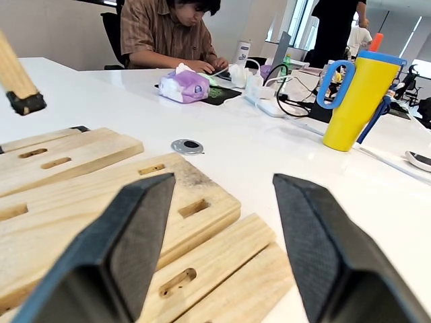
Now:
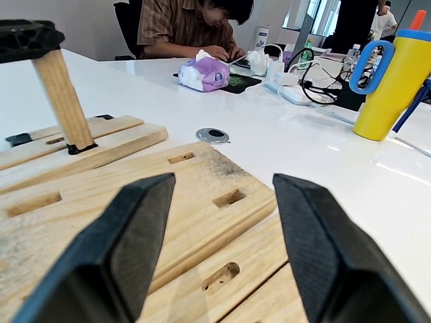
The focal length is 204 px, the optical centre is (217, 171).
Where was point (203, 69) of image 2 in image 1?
[182, 82]
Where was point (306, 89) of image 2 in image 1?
[282, 102]
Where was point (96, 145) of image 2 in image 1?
[69, 159]
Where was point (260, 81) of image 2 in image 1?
[240, 93]
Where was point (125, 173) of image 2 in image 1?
[94, 184]
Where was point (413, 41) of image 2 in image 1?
[371, 61]
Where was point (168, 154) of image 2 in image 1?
[139, 166]
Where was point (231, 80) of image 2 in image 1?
[211, 92]
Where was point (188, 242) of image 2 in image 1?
hidden
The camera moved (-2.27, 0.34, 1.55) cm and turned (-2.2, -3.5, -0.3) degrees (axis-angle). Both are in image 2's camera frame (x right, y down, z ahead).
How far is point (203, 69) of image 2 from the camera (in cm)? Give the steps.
Match in image 1: (182, 82)
Lens distortion: small
Without the rotation = (182, 82) rotated by (2.2, 3.5, 0.3) degrees = (195, 73)
Disparity in x = 195 − 203 = -8 px, too small to triangulate
Estimated depth ≈ 56.5 cm
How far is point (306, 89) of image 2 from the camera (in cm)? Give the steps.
Match in image 1: (282, 102)
Lens distortion: small
Without the rotation = (282, 102) rotated by (2.2, 3.5, 0.3) degrees = (297, 92)
Disparity in x = 297 − 306 = -9 px, too small to triangulate
Estimated depth ≈ 66.4 cm
